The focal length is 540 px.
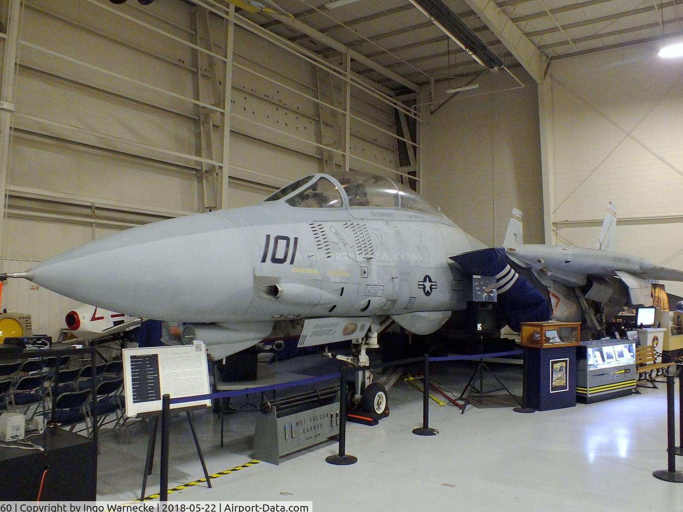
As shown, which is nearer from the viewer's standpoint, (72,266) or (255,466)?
(72,266)

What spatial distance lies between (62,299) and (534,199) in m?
13.1

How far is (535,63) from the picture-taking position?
1541cm

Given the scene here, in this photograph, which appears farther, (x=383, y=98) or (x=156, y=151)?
(x=383, y=98)

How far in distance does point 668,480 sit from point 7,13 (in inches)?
410

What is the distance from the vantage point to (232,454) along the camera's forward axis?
5.09m

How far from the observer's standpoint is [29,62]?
9077 mm

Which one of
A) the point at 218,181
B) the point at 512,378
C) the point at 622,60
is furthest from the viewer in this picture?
the point at 622,60

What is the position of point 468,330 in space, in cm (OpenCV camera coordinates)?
(189, 111, 793)

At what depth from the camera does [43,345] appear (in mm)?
5064

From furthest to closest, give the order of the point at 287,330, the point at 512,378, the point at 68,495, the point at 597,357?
the point at 512,378, the point at 597,357, the point at 287,330, the point at 68,495

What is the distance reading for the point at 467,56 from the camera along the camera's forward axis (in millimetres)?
15979

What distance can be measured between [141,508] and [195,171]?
29.6 feet

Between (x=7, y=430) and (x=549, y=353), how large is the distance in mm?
6047

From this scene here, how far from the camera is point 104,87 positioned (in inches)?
400

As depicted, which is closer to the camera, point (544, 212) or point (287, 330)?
point (287, 330)

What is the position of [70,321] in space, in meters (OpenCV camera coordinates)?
(-3.96, 0.96, 7.98)

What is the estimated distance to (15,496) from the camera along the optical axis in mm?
3170

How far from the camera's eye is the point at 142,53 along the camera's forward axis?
10918 mm

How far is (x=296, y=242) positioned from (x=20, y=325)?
215 inches

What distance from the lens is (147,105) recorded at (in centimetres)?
1096

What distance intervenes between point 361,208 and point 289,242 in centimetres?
128

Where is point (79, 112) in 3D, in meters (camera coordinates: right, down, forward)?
(-4.71, -2.59, 9.81)
